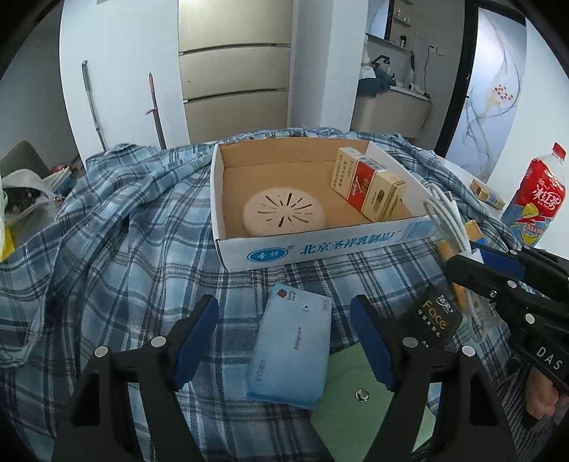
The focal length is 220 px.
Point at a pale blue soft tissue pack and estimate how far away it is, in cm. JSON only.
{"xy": [291, 340], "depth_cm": 11.8}
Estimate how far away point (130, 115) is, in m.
1.02
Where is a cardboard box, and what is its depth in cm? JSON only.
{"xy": [320, 245], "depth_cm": 17.3}
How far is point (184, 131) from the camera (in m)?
1.29
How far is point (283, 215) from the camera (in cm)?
20.6
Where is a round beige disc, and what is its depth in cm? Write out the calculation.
Pixel: (285, 211)
Opposite edges: (242, 215), (322, 205)
Size in the image = sqrt((322 - 242)^2 + (215 - 205)^2) = 81 px
Real size: about 7.9 cm
Depth = focal length * real size / size in the image = 220 * 7.9 / 81 = 21.5 cm
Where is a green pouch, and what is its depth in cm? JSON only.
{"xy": [355, 401], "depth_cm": 10.3}
